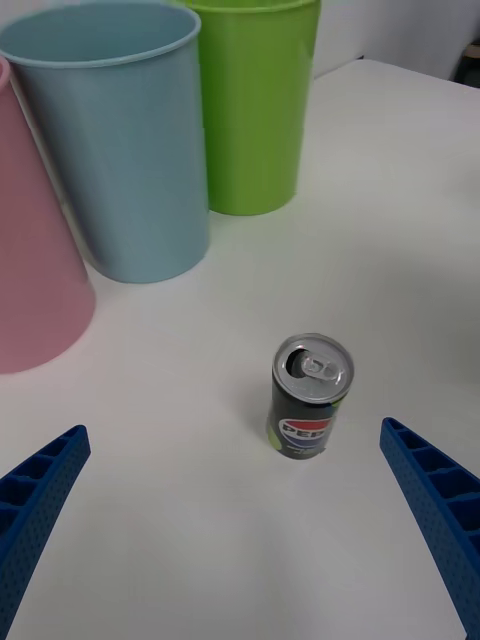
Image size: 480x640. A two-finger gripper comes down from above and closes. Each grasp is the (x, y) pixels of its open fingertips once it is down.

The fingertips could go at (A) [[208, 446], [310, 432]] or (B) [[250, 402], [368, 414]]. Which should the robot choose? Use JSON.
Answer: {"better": "B", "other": "finger_hits_object"}

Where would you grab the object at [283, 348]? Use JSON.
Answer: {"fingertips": [[257, 377], [362, 400]]}

